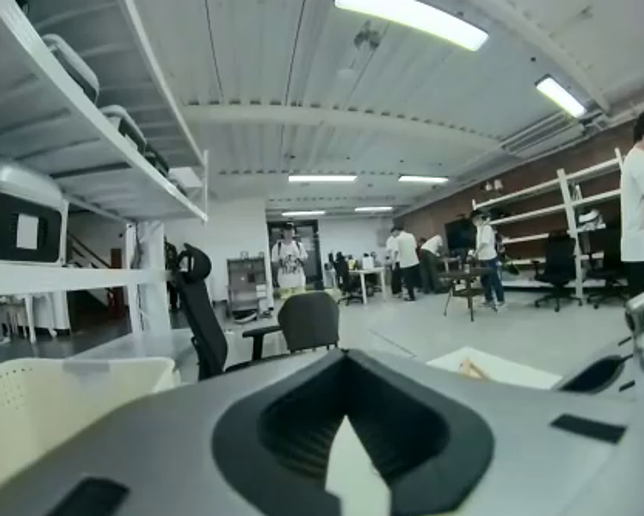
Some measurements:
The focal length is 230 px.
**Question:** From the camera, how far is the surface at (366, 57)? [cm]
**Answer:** I'd say 171.0cm.

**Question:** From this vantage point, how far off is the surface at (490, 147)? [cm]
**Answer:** 316.4cm, roughly.

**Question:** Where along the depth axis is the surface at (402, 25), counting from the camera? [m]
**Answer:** Somewhere near 1.317m.

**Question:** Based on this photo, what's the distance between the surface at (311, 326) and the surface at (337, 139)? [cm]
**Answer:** Straight line: 280.5cm.

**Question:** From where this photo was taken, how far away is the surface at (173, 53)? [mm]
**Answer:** Maybe 1417mm.

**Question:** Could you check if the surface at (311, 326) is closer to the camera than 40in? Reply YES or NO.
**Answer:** NO

